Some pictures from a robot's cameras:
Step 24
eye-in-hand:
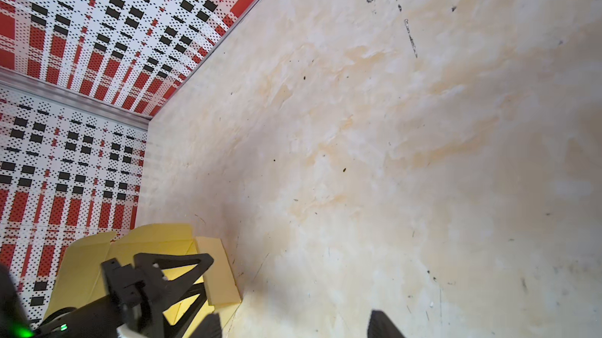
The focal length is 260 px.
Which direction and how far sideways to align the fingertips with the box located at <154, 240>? Maybe 16.8 cm left.
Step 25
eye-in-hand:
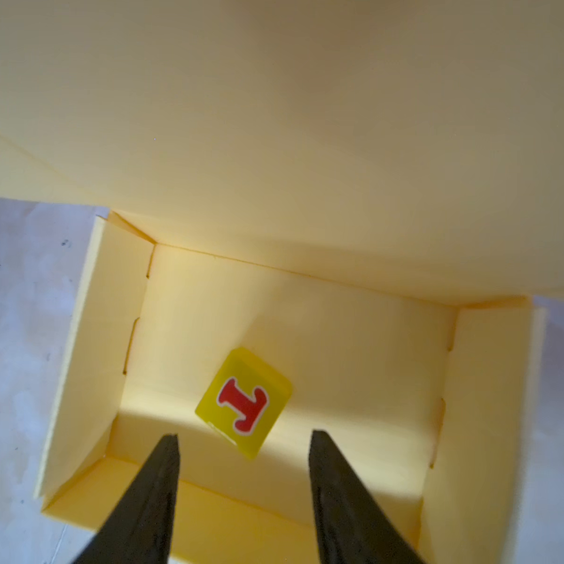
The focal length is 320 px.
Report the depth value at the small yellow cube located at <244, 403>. Looks like 12.6 cm.
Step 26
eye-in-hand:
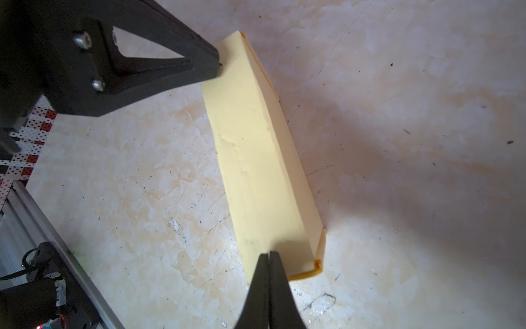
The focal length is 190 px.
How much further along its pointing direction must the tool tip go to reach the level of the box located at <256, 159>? Approx. 3.7 cm.
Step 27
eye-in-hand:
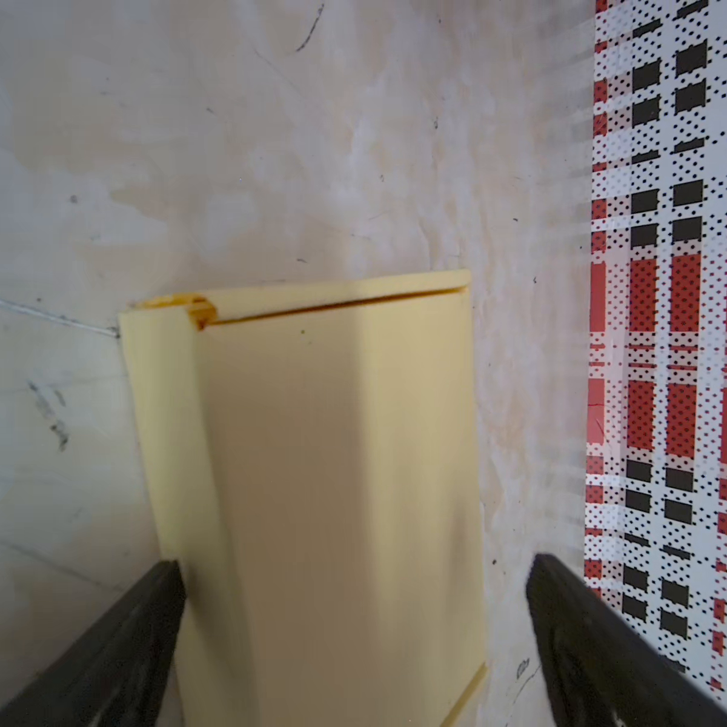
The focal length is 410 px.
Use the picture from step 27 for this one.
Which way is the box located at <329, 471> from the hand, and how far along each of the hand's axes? Shift 0.4 cm left, 1.9 cm up and 1.5 cm forward.
